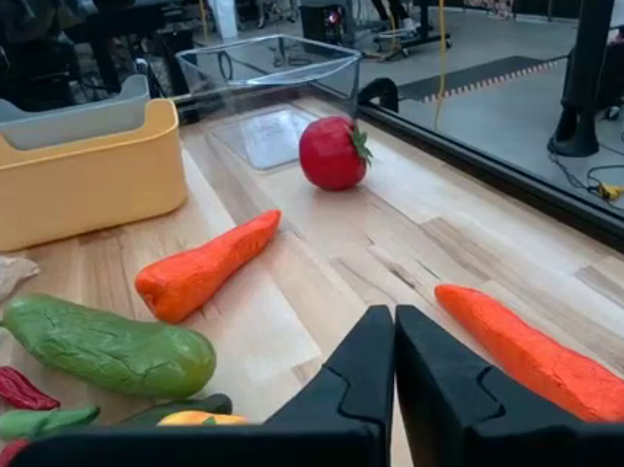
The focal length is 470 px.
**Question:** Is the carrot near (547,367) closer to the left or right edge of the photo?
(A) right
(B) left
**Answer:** A

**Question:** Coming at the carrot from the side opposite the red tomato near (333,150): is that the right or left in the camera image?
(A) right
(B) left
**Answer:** A

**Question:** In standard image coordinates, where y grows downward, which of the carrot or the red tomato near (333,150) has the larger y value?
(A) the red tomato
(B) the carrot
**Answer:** B

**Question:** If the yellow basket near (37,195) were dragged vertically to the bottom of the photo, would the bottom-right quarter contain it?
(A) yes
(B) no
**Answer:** B

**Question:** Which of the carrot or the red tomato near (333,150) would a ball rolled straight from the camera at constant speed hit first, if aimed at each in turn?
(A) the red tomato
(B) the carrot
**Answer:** B

